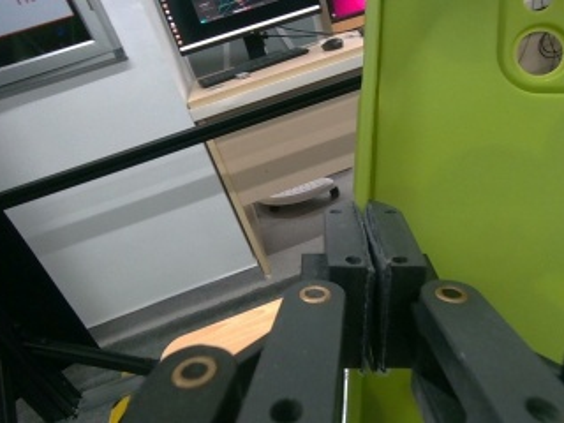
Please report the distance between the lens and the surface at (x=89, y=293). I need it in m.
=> About 1.50 metres.
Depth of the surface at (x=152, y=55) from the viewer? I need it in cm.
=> About 118 centimetres.
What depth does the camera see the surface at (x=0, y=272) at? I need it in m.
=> About 1.16 metres.
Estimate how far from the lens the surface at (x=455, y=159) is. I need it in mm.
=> About 149 millimetres.
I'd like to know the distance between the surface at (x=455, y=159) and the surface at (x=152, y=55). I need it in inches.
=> About 48 inches.
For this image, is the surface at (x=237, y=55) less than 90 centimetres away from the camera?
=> No.
